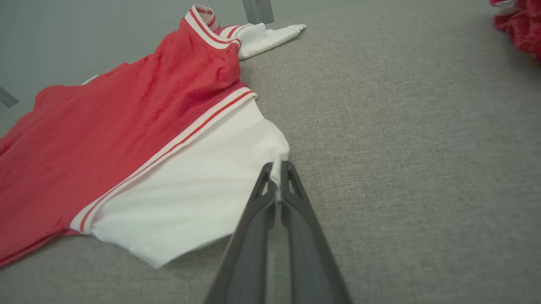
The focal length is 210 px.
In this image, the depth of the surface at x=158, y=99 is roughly 0.20 meters.
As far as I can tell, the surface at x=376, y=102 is 0.15 meters from the camera.
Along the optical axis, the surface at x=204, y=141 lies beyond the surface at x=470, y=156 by 0.04 meters.
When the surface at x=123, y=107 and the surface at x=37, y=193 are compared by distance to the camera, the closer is the surface at x=37, y=193.
